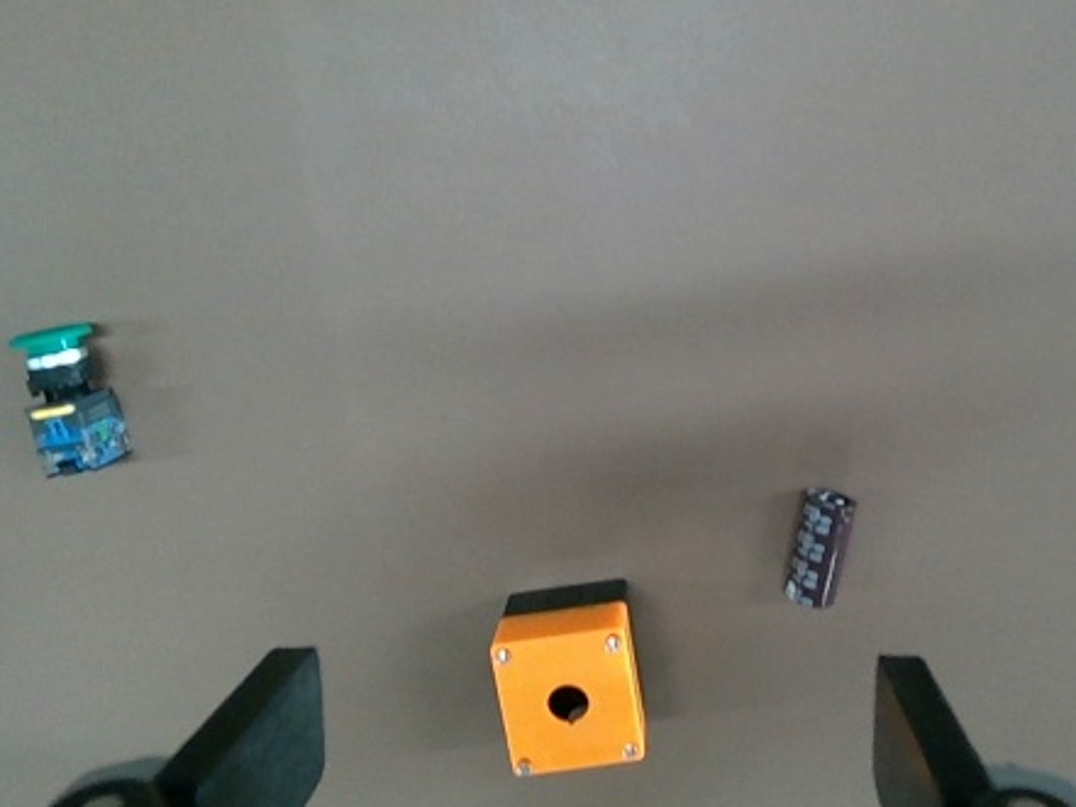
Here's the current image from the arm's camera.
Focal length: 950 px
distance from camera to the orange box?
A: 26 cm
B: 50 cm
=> B: 50 cm
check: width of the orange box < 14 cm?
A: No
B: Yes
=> B: Yes
